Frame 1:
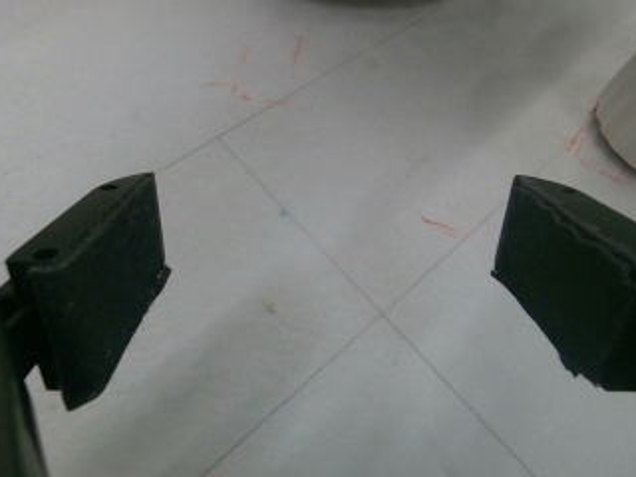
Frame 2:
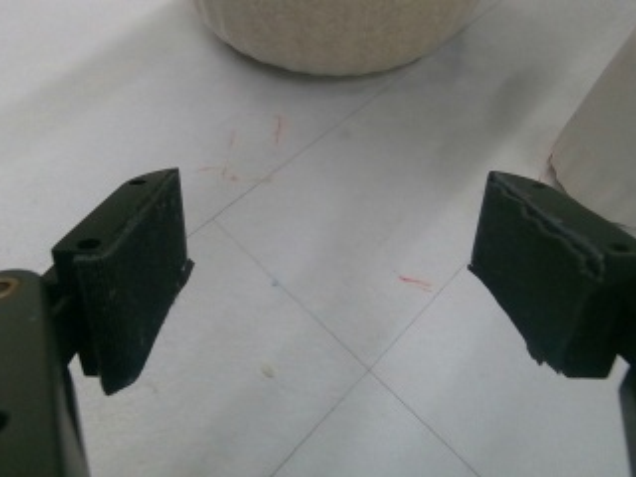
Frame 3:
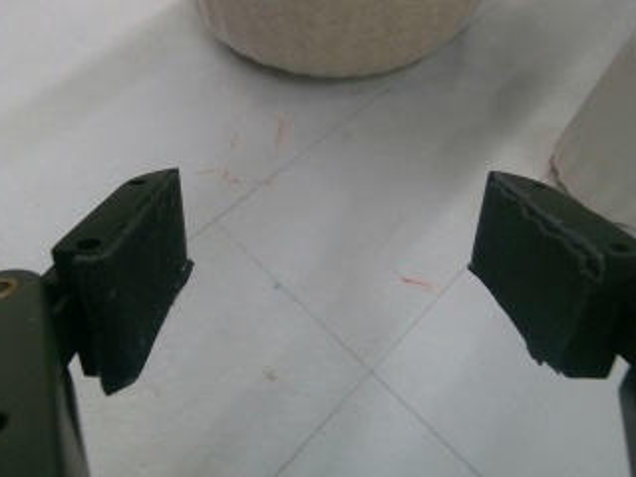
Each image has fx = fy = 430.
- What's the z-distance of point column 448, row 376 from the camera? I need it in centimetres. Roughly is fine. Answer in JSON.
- {"answer_cm": 16}
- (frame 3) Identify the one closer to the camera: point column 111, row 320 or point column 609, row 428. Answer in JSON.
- {"answer": "point column 111, row 320"}
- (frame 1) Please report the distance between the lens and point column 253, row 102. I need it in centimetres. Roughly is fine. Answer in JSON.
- {"answer_cm": 18}
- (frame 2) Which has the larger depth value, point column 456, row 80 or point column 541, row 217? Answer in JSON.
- {"answer": "point column 456, row 80"}
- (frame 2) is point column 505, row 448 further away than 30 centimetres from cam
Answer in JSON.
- {"answer": false}
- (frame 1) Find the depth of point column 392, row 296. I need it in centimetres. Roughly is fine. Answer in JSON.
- {"answer_cm": 15}
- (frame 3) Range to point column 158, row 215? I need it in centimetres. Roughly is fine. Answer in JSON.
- {"answer_cm": 9}
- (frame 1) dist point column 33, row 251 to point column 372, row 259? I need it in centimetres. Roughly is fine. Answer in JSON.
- {"answer_cm": 11}
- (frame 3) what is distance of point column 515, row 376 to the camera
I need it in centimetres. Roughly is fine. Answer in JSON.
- {"answer_cm": 16}
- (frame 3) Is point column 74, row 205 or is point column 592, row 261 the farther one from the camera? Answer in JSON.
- {"answer": "point column 74, row 205"}
